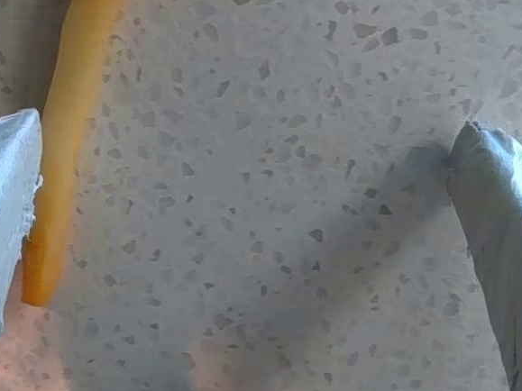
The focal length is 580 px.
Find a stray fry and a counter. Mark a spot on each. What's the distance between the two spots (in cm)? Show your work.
Stray fry: at (77, 90), depth ≈ 12.9 cm
Counter: at (333, 28), depth ≈ 12.4 cm
Gap across the image ≈ 5.7 cm
Depth gap = 12.9 - 12.4 = 0.5 cm
Straight-line distance = √(gap across the image² + depth gap²) = √(5.7² + 0.5²) = 5.7 cm
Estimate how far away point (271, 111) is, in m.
0.129
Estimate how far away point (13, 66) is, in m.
0.133
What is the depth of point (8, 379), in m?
0.154
